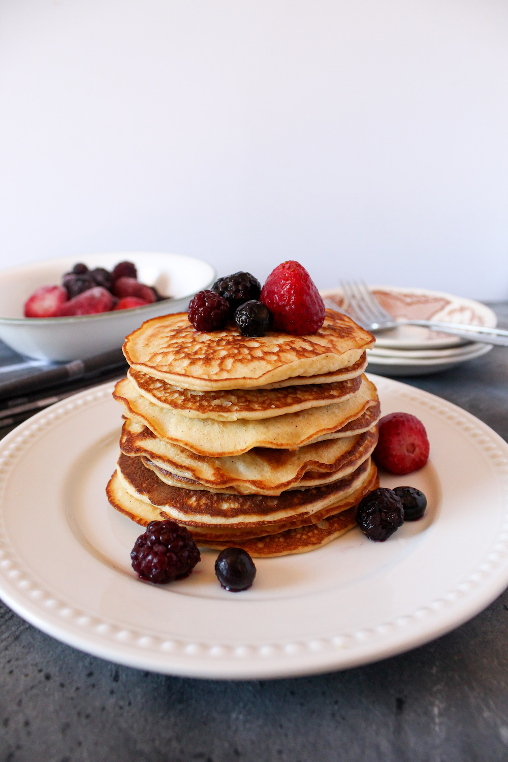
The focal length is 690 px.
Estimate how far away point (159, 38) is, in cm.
66.2
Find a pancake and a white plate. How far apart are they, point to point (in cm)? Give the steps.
Pancake: pixel (229, 534), depth ≈ 30.4 cm
White plate: pixel (425, 312), depth ≈ 56.0 cm
Offset in the image plane ≈ 19.5 cm
Depth offset = 56.0 − 30.4 = 25.6 cm
Straight-line distance = √(offset in the image plane² + depth offset²) = √(19.5² + 25.6²) = 32.2 cm
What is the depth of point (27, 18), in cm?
65.3
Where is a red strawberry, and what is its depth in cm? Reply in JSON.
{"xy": [293, 299], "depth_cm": 31.6}
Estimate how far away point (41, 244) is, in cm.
76.5
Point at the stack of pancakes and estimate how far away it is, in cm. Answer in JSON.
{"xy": [247, 434], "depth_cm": 29.7}
